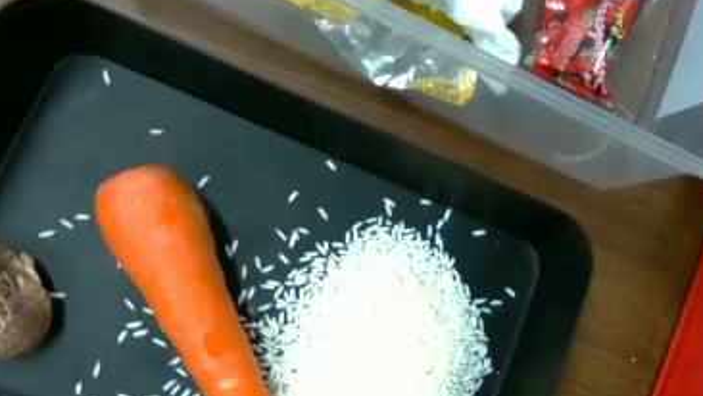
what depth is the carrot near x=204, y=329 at Looks like 264 mm.
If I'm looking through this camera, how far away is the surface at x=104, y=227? Around 265 mm.
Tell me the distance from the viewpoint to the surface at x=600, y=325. 312 mm.
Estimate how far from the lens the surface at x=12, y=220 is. 292 mm or so.
